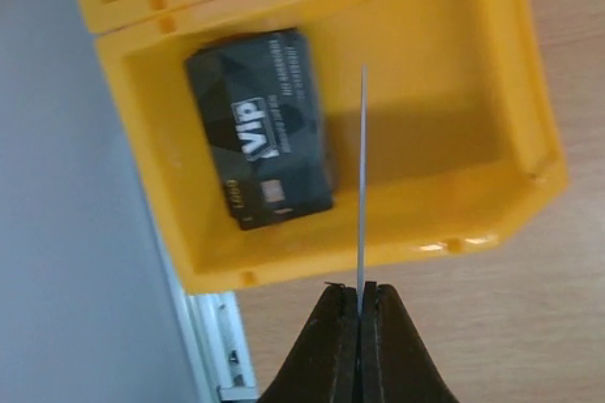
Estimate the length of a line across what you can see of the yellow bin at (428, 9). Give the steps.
True size ≈ 18.0 cm
Opposite edges: (137, 159), (541, 73)
Apparent size = √((541 - 137)² + (159 - 73)²) = 413 px
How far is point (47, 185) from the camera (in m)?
0.274
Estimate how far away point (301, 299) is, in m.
0.307
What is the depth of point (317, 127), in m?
0.252
